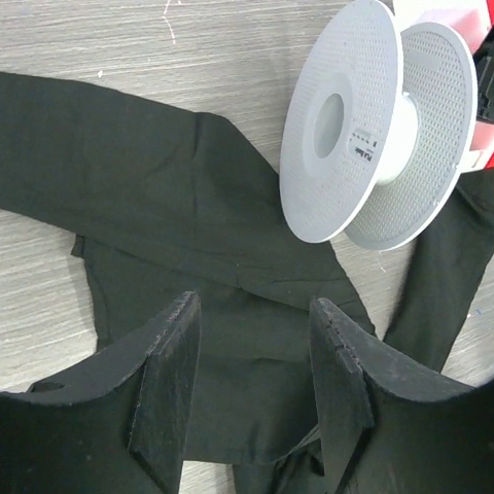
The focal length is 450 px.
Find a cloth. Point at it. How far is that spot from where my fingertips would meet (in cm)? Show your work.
Where the fingertips would meet: at (252, 303), depth ≈ 14.9 cm
Cloth: at (125, 169), depth ≈ 41.0 cm
Ahead = object depth − fingertip depth = 41.0 − 14.9 = 26.1 cm
Right of the fingertips ≈ -12.2 cm
Down from the fingertips ≈ -9.2 cm
Total distance = √(ahead² + right² + down²) = √(26.1² + (-12.2)² + (-9.2)²) = 30.2 cm
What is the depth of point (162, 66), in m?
0.435
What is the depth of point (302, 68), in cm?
48.6
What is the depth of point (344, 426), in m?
0.086
